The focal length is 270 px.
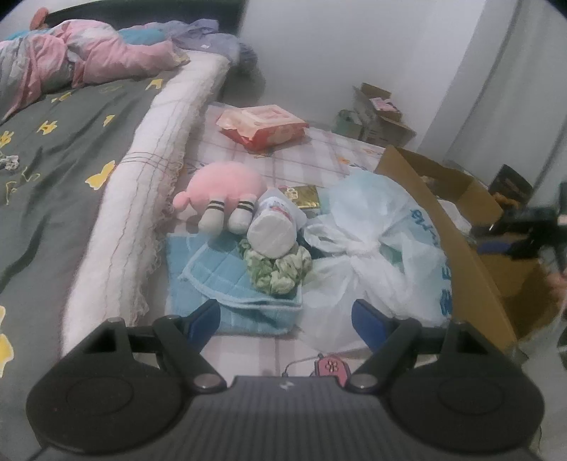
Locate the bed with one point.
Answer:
(71,142)

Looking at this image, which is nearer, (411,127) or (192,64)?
(192,64)

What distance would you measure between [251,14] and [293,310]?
77.36 inches

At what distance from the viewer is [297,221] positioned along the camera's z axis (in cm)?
31.6

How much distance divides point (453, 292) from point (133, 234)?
0.370m

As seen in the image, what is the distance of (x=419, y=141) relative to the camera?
1.582m

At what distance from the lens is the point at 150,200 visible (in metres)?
0.271

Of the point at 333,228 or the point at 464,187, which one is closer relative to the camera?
the point at 333,228

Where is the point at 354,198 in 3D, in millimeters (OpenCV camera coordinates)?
(78, -47, 301)

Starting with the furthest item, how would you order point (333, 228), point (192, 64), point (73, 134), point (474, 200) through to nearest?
point (192, 64)
point (474, 200)
point (73, 134)
point (333, 228)

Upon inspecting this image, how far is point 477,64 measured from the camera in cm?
108.1

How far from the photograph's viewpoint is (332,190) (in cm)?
33.9

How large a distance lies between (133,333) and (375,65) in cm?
218.9

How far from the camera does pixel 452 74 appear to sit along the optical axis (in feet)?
3.929

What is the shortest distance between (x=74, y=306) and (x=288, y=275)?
20.4cm

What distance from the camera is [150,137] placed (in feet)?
1.101

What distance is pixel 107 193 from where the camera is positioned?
0.779ft

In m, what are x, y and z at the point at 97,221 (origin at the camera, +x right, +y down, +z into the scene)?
(-0.185, -0.017, 0.209)
